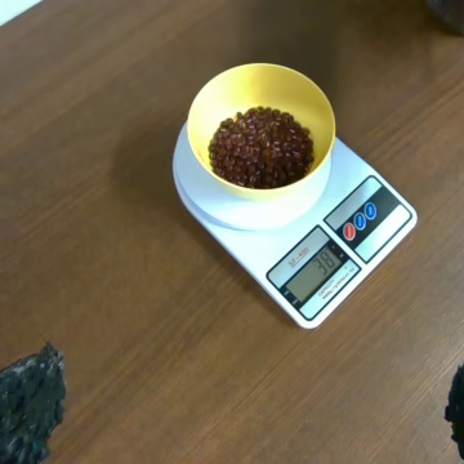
Taken left-right from the claw, the white scale at (309,239) is located 4 centimetres to the right.
Looking down the gripper's axis, the fingertips are behind the white scale at (309,239) by 26 centimetres.
Right now, the pale yellow bowl at (250,85) is 32 centimetres from the gripper tips.
